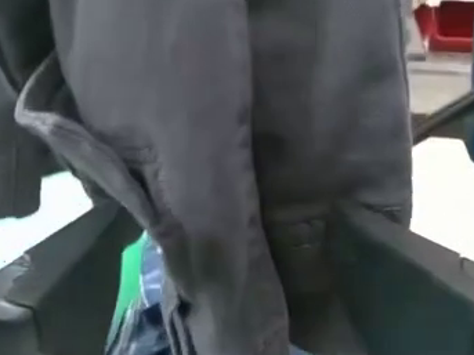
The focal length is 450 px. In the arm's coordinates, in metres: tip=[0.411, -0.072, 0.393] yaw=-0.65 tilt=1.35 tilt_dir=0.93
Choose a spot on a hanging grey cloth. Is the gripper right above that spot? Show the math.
Hanging grey cloth: pixel (225, 94)
Spot straight below the gripper: (227, 217)
Gap right in the image ≈ -0.001 m
Gap up in the image ≈ 0.003 m
Image right, in the arm's axes = (cos(yaw), sin(yaw)) = (cos(-0.65), sin(-0.65)) = (0.796, -0.605)
Image up, in the arm's axes = (-sin(yaw), cos(yaw)) = (0.605, 0.796)
Move = gap right × image right + gap up × image up = -0.001 × (0.796, -0.605) + 0.003 × (0.605, 0.796) = (0.001, 0.003) m
Target = tip + move = (0.411, -0.072) + (0.001, 0.003) = (0.412, -0.069) m
Distance to move = √(0.001² + 0.003²) = 0.003 m
Lined up (within 0.02 m)? 0.003 < 0.02, so yes
